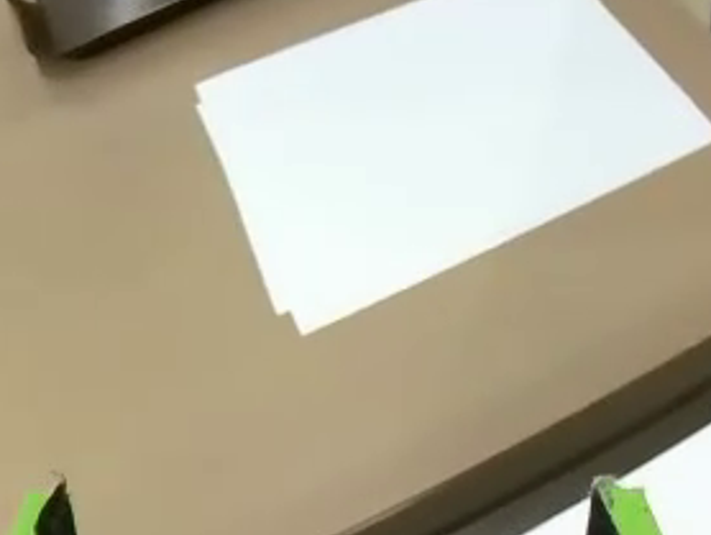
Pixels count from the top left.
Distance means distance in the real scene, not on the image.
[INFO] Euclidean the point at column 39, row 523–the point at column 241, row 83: 56 cm.
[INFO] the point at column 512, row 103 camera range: 60 cm.
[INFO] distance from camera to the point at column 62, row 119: 67 cm.
